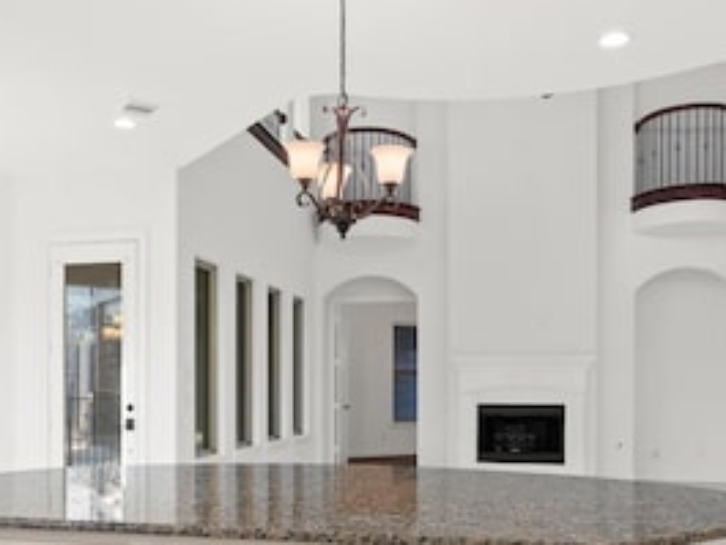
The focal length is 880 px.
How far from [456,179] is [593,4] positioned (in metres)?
6.18

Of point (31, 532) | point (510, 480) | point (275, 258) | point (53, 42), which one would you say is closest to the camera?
point (31, 532)

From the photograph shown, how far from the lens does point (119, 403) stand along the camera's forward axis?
6.39m

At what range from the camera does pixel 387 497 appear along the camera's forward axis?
8.39ft

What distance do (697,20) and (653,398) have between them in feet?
22.1

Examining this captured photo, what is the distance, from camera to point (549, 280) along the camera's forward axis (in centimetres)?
968

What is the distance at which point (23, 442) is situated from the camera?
6.56 metres

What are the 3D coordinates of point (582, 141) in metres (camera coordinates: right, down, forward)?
(2.37, -1.38, 9.88)

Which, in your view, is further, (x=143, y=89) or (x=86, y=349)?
(x=86, y=349)

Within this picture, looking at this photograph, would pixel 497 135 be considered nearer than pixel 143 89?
No

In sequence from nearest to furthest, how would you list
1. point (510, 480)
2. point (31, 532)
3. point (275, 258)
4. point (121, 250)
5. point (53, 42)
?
point (31, 532)
point (510, 480)
point (53, 42)
point (121, 250)
point (275, 258)

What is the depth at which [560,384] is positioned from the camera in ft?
30.9

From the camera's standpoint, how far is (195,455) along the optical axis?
21.4ft

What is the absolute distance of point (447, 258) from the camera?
10.0 m

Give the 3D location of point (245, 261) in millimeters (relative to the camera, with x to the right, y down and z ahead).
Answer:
(-1050, -75, 7809)

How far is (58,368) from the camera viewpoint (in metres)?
6.58

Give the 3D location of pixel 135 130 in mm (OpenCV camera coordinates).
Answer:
(-1437, -875, 5637)

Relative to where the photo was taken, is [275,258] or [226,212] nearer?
[226,212]

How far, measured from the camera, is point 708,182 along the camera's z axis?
32.4 ft

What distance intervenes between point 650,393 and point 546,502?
8.05m

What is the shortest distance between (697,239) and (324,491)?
8.14m

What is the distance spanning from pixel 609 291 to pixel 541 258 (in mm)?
896

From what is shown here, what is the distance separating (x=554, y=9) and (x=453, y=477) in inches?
82.6
